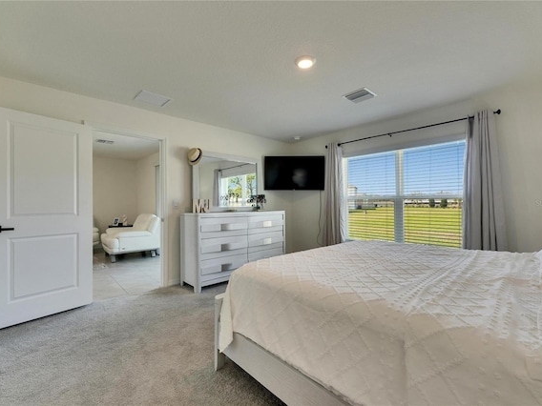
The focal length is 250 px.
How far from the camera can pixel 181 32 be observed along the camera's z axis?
1758 millimetres

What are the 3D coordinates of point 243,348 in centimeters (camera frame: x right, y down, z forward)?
(-16, 85, 146)

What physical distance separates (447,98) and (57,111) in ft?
14.0

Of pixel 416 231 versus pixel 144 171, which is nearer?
pixel 416 231

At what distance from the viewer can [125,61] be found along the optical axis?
2.09m

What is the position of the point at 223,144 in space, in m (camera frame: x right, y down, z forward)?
(-0.76, -0.94, 4.01)

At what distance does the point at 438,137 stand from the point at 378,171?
2.85ft

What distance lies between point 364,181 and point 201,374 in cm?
341

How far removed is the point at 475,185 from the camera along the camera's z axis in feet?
9.26

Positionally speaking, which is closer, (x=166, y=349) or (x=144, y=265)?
(x=166, y=349)

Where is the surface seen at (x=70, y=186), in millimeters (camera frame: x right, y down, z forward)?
(-2082, -171, 2547)

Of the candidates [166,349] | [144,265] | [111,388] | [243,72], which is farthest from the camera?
[144,265]

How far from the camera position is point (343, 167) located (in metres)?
4.25

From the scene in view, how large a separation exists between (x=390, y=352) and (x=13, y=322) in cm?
308

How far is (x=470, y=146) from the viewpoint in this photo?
290cm

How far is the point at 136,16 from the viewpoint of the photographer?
160cm

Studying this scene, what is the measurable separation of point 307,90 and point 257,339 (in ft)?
7.86

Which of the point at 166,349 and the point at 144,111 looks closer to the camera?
the point at 166,349

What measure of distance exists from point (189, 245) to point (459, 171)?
3.49 metres

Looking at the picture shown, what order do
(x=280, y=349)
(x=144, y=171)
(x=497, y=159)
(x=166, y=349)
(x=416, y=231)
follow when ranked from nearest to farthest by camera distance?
1. (x=280, y=349)
2. (x=166, y=349)
3. (x=497, y=159)
4. (x=416, y=231)
5. (x=144, y=171)

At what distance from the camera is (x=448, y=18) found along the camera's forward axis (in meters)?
1.67

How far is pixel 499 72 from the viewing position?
2.39m

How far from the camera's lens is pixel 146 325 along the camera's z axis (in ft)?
7.40
